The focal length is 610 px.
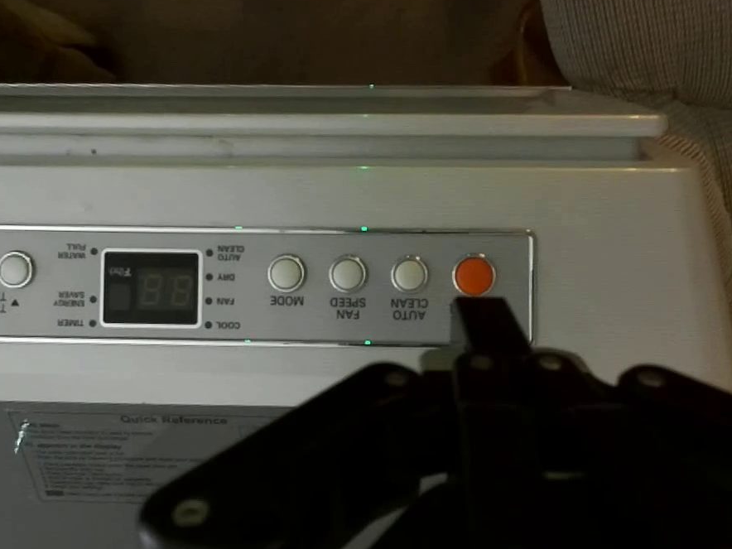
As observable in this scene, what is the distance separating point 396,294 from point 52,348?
146 millimetres

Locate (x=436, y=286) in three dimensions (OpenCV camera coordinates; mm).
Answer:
(29, 5, 251)

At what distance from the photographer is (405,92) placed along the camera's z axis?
1.245 ft

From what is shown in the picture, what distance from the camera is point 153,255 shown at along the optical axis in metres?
0.255

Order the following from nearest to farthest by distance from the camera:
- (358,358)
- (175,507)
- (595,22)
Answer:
(175,507), (358,358), (595,22)

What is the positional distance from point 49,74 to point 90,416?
0.786m

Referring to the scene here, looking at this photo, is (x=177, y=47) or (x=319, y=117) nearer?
(x=319, y=117)

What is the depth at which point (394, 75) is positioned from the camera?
103.0 cm

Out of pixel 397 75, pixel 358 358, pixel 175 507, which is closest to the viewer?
pixel 175 507

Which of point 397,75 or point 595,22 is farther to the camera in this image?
point 397,75

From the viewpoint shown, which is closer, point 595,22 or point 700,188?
point 700,188

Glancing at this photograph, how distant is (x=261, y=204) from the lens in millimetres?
254

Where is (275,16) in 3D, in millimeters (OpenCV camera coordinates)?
(-152, -433, 1021)

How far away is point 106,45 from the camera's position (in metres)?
1.035

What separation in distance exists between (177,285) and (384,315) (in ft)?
0.287

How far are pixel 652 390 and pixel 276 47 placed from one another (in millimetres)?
1020

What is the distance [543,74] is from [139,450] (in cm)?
55.2

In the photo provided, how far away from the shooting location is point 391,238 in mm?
252

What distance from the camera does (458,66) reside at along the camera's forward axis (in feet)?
3.358

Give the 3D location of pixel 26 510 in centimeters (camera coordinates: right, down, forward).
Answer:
(-17.2, 11.9, 30.7)

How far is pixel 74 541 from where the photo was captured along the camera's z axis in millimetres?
314

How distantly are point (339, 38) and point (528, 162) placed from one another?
848 millimetres

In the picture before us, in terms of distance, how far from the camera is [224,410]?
276 mm
